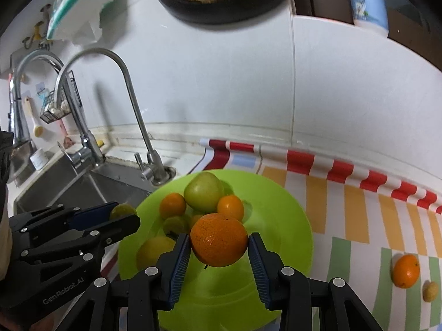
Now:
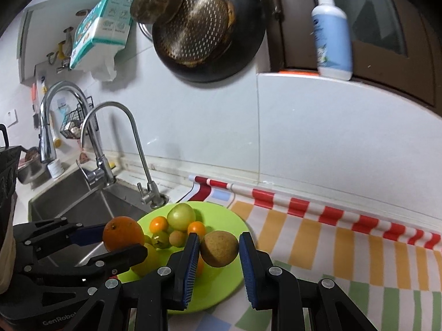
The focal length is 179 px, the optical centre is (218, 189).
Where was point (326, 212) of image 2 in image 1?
[370, 177]
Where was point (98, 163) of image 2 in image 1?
[84, 141]
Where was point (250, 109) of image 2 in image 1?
[284, 53]
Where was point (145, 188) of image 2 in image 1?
[144, 161]
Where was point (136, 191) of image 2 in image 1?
[132, 167]
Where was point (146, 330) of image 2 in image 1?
on the gripper
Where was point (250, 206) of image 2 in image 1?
[283, 172]
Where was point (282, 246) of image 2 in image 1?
[334, 218]
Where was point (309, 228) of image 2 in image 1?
[354, 195]
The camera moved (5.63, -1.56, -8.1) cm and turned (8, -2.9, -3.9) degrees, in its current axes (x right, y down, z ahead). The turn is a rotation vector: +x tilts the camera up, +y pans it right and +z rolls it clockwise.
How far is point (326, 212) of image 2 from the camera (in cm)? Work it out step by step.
Match in image 1: (370, 177)
Lens distortion: too large to triangulate
Estimated depth ≈ 27.1 cm
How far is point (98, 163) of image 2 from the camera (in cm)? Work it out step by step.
Match in image 1: (84, 141)
Lens distortion: too large to triangulate
Estimated depth ≈ 49.5 cm
